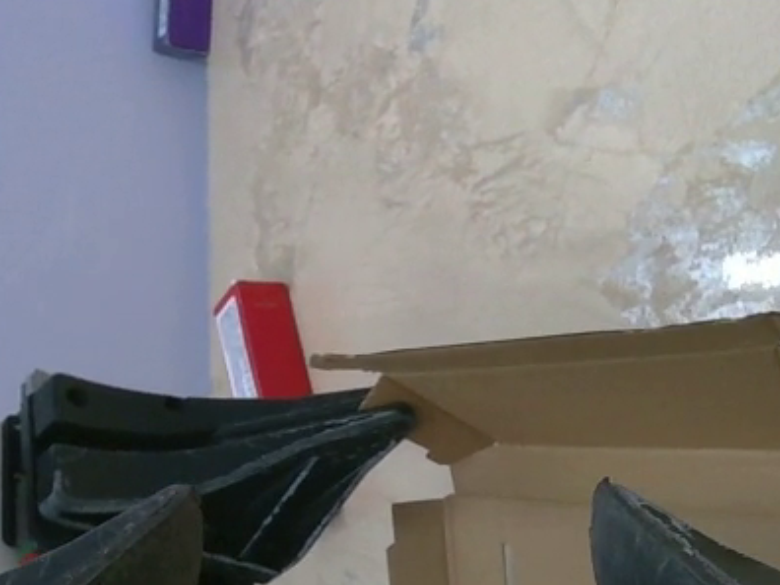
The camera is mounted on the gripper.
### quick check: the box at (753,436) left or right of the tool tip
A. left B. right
B. right

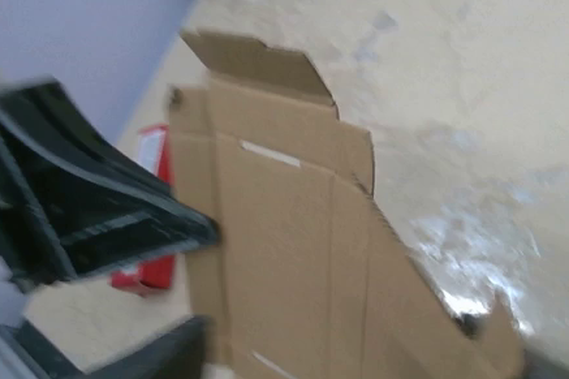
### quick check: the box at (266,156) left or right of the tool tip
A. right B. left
B. left

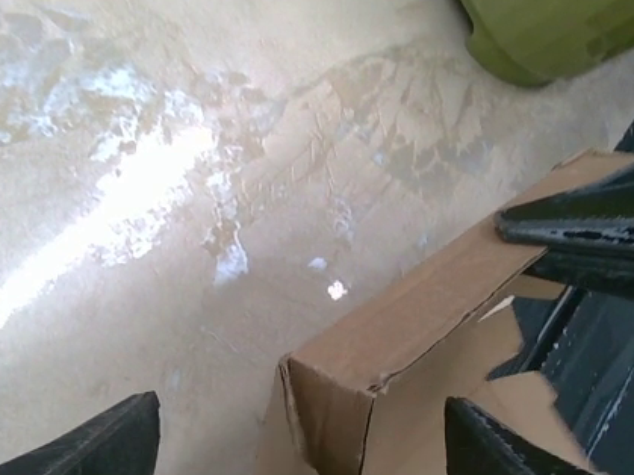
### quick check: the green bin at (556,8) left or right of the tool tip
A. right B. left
A. right

